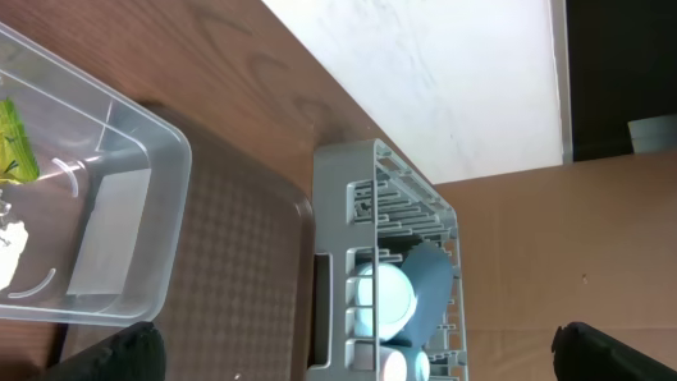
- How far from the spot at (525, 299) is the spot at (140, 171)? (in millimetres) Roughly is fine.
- Looks like 952 millimetres.
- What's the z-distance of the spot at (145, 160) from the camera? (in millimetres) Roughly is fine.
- Maybe 307 millimetres.
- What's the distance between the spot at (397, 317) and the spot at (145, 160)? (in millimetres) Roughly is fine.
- 392 millimetres or so.
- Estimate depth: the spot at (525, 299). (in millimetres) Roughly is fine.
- 991 millimetres, roughly.
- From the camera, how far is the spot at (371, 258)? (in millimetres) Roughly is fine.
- About 562 millimetres.
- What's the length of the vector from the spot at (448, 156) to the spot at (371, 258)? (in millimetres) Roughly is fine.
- My estimate is 564 millimetres.
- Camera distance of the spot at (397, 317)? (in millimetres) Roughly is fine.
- Around 565 millimetres.
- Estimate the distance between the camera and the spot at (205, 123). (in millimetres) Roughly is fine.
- Approximately 456 millimetres.
